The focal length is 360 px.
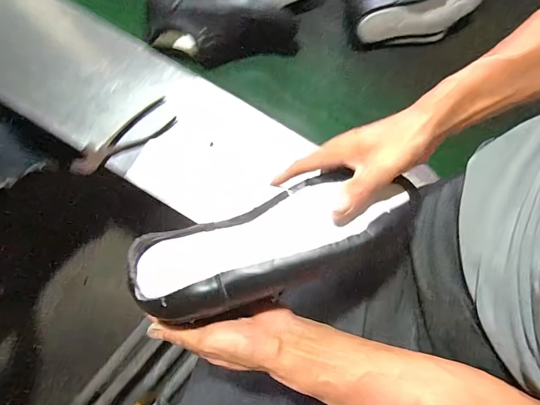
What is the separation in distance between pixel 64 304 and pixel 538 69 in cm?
133.8

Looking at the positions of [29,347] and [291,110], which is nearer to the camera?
[291,110]

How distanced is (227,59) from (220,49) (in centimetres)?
2.2

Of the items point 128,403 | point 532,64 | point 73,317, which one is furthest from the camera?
point 73,317

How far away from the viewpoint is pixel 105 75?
691mm

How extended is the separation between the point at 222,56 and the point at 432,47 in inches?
16.36

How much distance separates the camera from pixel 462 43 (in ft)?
2.307

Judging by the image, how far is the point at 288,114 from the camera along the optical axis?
708mm

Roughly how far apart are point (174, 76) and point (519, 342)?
25.57 inches

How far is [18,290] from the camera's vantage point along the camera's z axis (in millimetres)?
1135

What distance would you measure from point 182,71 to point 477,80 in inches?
20.58

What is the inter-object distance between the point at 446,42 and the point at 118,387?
1274 millimetres

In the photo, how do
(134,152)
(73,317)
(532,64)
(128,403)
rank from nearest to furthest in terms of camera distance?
1. (532,64)
2. (134,152)
3. (128,403)
4. (73,317)

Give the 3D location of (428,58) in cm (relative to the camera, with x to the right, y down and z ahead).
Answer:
(31.6, -28.6, 71.7)

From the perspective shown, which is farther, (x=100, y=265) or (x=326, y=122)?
(x=100, y=265)

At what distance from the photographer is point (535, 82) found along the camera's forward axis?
32.6 centimetres

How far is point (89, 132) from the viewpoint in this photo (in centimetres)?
67.3

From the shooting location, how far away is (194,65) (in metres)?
0.692

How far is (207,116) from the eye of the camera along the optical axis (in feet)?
2.138

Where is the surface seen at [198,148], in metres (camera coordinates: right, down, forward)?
(-0.122, -0.093, 0.629)

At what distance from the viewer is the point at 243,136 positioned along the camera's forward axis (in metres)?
0.643

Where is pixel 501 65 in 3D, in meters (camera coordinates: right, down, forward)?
(0.206, -0.122, 0.318)

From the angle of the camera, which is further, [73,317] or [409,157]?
[73,317]
